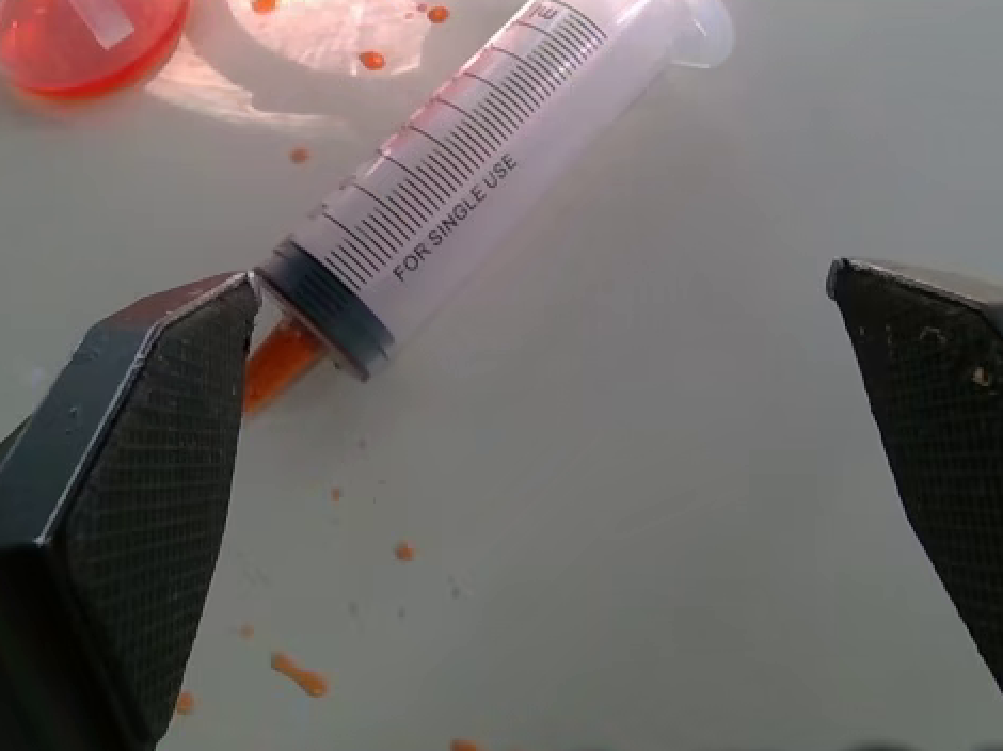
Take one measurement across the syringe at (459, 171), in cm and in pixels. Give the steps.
Real size ≈ 3.6 cm
Edge pixels: (411, 118), (511, 229)
Size in the image = √((511 - 411)² + (229 - 118)²) = 149 px
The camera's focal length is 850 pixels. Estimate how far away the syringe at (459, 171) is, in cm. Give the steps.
Distance = focal length · real size / size in the image = 850 · 3.6 / 149 = 20.5 cm
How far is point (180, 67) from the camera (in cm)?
27.0
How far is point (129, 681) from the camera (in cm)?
6.4
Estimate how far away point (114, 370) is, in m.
0.070
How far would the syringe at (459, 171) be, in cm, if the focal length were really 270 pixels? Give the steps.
Distance = focal length · real size / size in the image = 270 · 3.6 / 149 = 6.5 cm
